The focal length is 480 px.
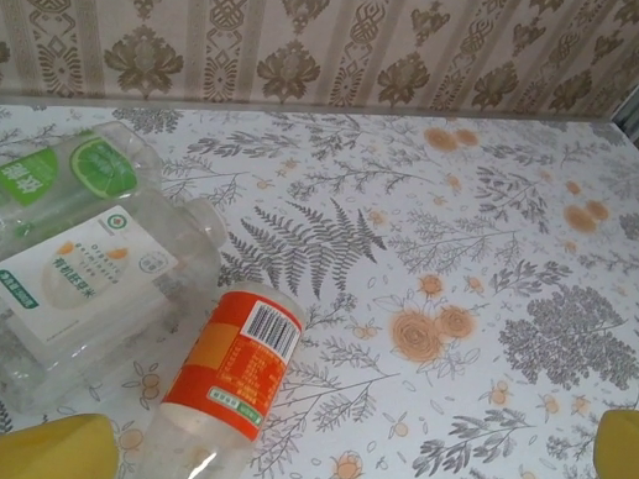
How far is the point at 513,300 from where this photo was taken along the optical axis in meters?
0.427

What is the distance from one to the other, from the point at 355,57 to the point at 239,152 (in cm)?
17.7

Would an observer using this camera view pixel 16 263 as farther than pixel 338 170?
No

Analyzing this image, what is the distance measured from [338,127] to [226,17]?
149 mm

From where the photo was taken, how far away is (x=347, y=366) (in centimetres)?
34.6

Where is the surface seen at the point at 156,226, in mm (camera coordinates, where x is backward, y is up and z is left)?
(-318, 8, 105)

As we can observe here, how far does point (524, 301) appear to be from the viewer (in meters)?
0.431

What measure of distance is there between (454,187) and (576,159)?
22.2 centimetres

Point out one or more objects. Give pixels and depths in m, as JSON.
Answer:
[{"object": "crushed white-labelled bottle", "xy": [76, 285], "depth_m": 0.279}, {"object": "orange-labelled bottle", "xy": [240, 363], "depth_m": 0.263}, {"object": "green-labelled bottle", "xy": [59, 174], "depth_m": 0.317}]

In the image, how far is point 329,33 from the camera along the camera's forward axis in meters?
0.496

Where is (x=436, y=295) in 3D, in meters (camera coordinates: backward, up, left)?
(-0.409, -0.048, -0.101)

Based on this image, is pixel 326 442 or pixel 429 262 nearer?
pixel 326 442

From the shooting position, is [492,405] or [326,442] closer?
[326,442]

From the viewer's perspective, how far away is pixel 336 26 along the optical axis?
49.1 centimetres

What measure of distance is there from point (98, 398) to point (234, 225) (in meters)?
0.165

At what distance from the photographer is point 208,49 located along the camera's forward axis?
1.554ft

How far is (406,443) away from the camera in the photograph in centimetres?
32.1

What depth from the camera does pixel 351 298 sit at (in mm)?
385
